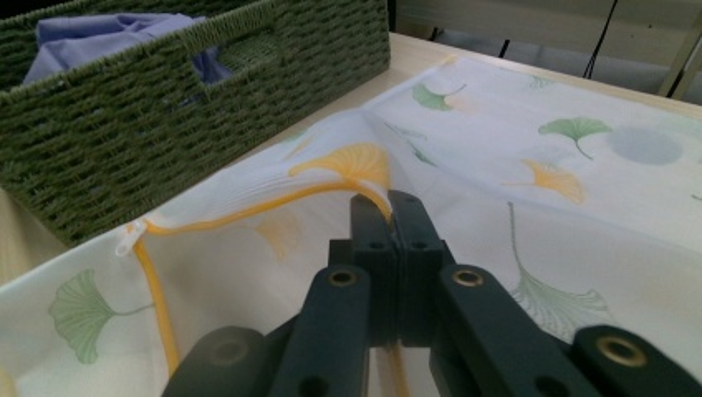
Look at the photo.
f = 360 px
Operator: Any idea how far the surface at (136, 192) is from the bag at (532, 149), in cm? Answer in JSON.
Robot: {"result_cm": 32.8}
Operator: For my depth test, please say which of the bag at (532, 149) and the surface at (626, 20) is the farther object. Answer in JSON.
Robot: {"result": "surface at (626, 20)"}
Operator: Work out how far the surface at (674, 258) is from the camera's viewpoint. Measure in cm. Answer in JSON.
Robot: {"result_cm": 21.1}
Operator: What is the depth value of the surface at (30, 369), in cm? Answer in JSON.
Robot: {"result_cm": 20.8}
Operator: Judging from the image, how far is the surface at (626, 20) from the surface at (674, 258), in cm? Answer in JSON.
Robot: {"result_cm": 123.4}
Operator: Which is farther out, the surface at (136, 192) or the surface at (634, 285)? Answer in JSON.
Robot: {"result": "surface at (136, 192)"}
